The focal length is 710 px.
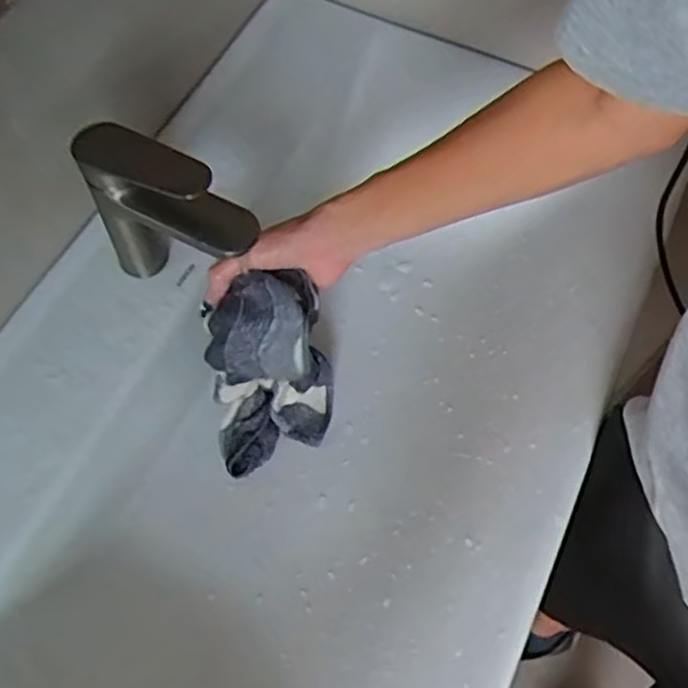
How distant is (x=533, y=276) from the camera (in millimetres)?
728

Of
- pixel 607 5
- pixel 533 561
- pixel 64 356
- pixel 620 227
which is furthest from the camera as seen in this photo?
pixel 620 227

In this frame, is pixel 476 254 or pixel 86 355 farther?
pixel 476 254

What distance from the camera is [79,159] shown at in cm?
52.4

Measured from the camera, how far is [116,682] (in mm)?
563

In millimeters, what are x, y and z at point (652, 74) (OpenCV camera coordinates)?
(163, -143, 375)

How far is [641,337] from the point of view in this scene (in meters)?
0.650

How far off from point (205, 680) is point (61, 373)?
0.284 metres

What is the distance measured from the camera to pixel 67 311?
63.1 centimetres

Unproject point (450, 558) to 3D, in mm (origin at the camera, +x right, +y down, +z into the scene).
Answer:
(87, 175, 580)

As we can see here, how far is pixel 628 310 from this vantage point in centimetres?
65.5

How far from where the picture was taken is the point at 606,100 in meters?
0.447

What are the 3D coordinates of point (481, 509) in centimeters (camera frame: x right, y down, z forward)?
(11.4, 13.8, 59.0)

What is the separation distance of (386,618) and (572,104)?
412 millimetres

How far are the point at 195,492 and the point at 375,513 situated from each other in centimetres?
18.0

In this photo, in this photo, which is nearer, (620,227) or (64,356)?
(64,356)

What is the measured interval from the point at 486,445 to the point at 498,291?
18.6cm

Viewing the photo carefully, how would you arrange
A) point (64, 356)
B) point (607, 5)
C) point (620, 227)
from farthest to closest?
point (620, 227) → point (64, 356) → point (607, 5)

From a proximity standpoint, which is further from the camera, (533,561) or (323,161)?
(323,161)

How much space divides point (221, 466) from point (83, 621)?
18.8 cm

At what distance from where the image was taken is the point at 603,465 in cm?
58.0

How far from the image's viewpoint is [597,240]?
702 millimetres

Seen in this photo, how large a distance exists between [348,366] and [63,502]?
31.1 centimetres
